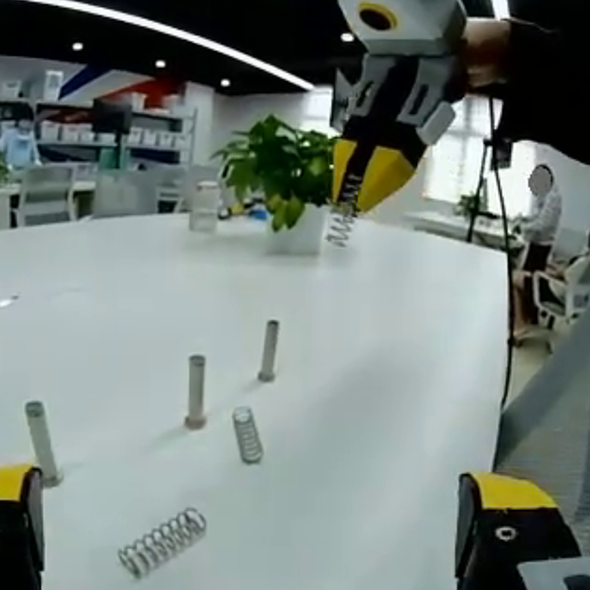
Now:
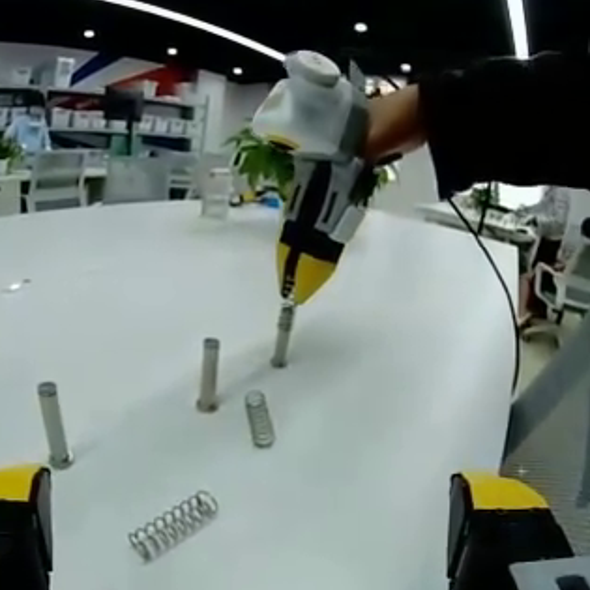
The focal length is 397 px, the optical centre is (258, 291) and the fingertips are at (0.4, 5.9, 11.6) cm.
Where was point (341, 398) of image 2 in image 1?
[330, 412]
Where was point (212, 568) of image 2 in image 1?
[202, 584]
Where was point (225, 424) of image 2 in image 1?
[213, 441]
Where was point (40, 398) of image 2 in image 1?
[27, 416]
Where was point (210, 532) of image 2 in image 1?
[199, 549]
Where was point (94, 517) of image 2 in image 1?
[83, 534]
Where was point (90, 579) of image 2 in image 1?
out of view
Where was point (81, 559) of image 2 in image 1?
[72, 573]
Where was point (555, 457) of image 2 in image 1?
[549, 464]
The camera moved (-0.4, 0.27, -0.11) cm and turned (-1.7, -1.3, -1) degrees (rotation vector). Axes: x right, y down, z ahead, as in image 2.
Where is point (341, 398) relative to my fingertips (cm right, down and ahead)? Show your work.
Same point in image 1: (330, 412)
Lens distortion: small
Without the rotation = (330, 412) rotated by (1.7, 1.3, 1) degrees = (337, 401)
Disparity in x = 337 - 341 = -4 px, too small to triangulate
Depth by eye ≈ 33.3 cm
Right of the camera ≈ 7.3 cm
Down from the camera ≈ 9.3 cm
Offset = (right, down, depth) - fingertips = (7.3, 9.3, 33.3) - (0.4, 5.9, 11.6) = (6.9, 3.4, 21.7) cm
Would closing now pinch that exact spot? no
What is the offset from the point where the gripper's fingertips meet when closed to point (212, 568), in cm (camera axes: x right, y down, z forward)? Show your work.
Same point in image 1: (202, 584)
Lens distortion: too large to triangulate
Depth by eye ≈ 16.4 cm
Right of the camera ≈ -2.3 cm
Down from the camera ≈ 14.0 cm
Offset = (right, down, depth) - fingertips = (-2.3, 14.0, 16.4) - (0.4, 5.9, 11.6) = (-2.7, 8.1, 4.8) cm
Would closing now pinch that exact spot? no
